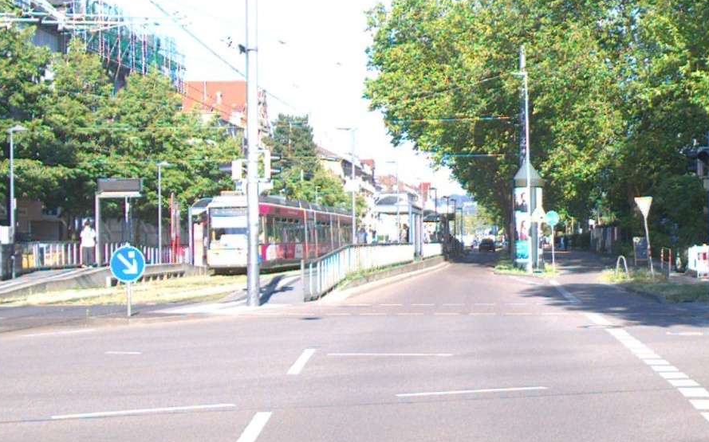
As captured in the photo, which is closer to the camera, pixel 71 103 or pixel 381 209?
pixel 381 209

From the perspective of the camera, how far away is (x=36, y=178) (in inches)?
2561

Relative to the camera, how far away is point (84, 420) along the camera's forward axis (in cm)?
1016

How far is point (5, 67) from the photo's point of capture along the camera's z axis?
204ft

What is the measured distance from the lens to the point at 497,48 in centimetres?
7048

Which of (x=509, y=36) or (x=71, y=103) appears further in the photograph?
(x=71, y=103)

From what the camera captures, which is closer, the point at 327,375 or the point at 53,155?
the point at 327,375

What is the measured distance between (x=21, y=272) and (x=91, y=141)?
1444 inches

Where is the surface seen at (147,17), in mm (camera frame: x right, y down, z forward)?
(-4334, -4117, 28014)

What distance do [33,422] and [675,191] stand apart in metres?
49.1

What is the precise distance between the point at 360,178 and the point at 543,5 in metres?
28.3

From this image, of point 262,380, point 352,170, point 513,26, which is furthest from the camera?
point 513,26

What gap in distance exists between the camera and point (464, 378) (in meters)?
12.5

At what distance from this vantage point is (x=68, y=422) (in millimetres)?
10060

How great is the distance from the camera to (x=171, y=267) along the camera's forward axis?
51.9 meters

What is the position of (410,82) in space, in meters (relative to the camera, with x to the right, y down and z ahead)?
(3.49, -8.17, 79.86)

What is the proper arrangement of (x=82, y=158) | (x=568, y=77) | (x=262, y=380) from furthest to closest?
(x=82, y=158), (x=568, y=77), (x=262, y=380)

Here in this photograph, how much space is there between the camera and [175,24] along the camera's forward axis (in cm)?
2903

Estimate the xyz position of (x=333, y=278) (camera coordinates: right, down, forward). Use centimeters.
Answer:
(-53, 142, 3383)

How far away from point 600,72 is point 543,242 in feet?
27.4

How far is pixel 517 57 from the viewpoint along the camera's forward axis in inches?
2829

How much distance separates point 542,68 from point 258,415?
55748 mm

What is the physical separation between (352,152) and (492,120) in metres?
37.6
